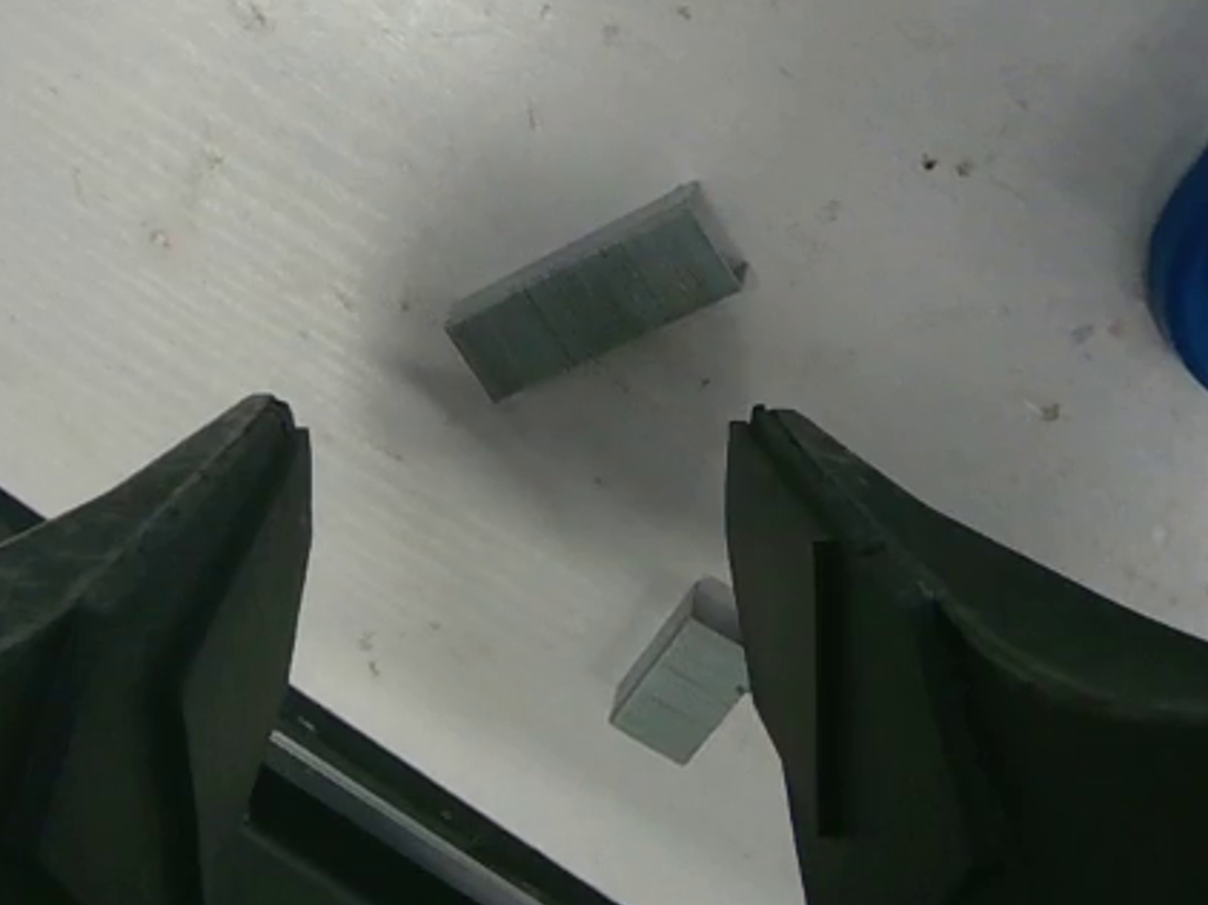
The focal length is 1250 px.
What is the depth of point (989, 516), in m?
0.16
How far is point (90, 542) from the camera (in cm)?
9.5
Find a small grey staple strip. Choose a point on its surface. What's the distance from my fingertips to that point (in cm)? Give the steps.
Where the fingertips would meet: at (515, 420), depth ≈ 14.9 cm
Small grey staple strip: at (645, 270), depth ≈ 14.8 cm
Forward = object depth − fingertip depth = 14.8 − 14.9 = -0.1 cm
Right of the fingertips ≈ 1.5 cm
Down from the fingertips ≈ -1.8 cm
Distance = √(forward² + right² + down²) = √((-0.1)² + 1.5² + (-1.8)²) = 2.3 cm
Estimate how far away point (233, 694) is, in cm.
11.4
